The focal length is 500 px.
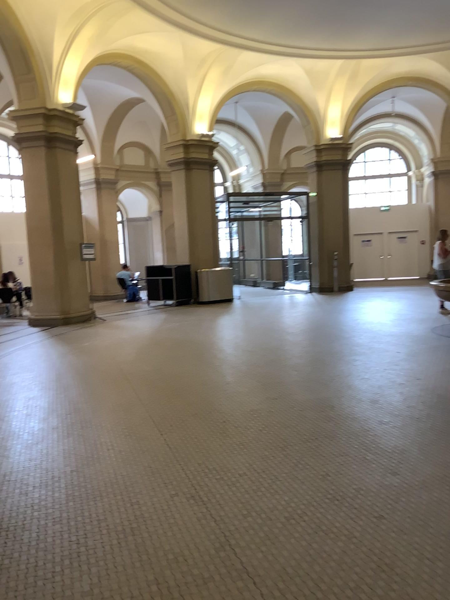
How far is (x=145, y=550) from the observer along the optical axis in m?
2.42

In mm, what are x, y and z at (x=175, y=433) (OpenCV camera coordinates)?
(-399, 1078, 3977)

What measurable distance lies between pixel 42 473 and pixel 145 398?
1659 mm

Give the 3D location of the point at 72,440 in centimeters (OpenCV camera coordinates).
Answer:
(-121, 112, 393)

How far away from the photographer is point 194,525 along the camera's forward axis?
2629mm

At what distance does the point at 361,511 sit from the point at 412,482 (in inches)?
19.3

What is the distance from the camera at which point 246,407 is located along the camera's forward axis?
4523 mm

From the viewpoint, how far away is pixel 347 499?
2.83 metres

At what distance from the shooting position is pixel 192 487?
120 inches

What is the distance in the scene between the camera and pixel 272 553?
2.36 m

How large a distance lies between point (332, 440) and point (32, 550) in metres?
2.14

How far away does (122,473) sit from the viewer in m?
3.30

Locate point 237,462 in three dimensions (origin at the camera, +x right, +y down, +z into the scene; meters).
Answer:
(0.07, 1.11, 3.39)

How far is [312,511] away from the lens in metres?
2.72

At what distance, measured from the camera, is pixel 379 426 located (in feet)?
12.9
